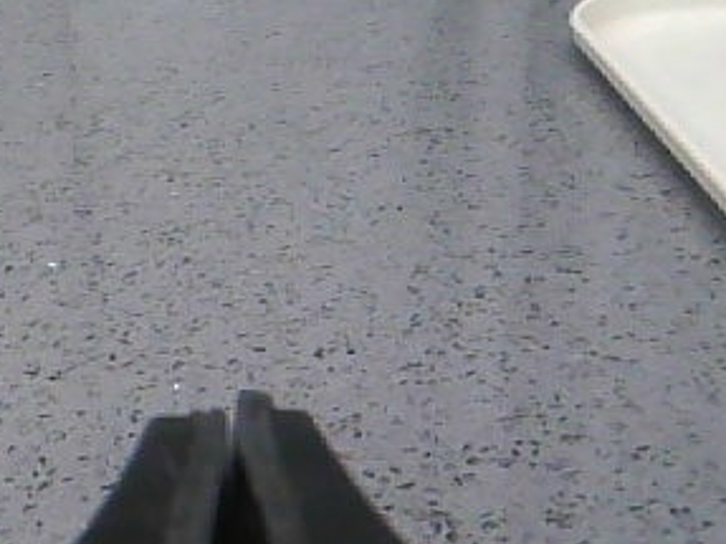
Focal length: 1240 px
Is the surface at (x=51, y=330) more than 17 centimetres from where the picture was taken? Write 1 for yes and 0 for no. 1
